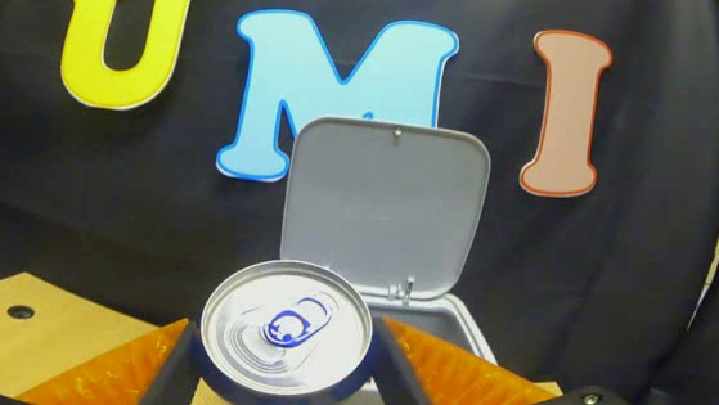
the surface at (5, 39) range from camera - 56 centimetres
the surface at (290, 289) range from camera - 15 centimetres
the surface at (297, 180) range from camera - 38 centimetres
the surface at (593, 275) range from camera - 65 centimetres
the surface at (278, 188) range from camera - 61 centimetres
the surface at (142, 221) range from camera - 64 centimetres
